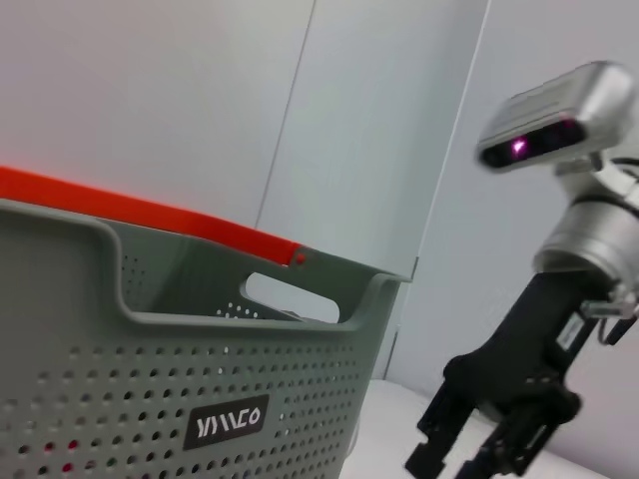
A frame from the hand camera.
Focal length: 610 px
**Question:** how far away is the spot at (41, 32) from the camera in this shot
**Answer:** Its depth is about 46.0 cm.

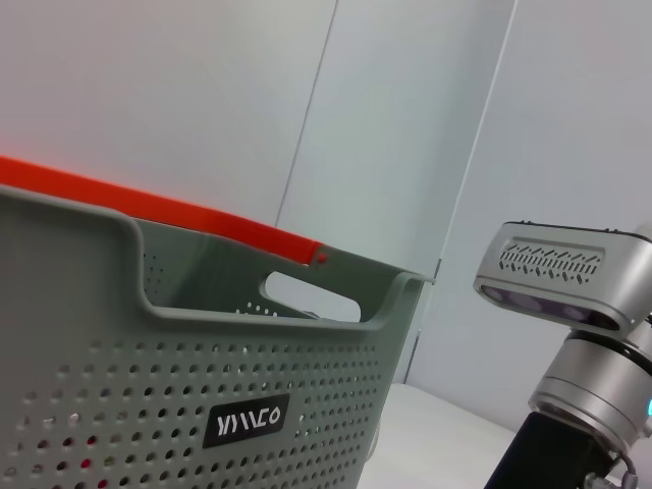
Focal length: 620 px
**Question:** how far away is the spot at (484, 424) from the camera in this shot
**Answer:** Its depth is about 88.1 cm.

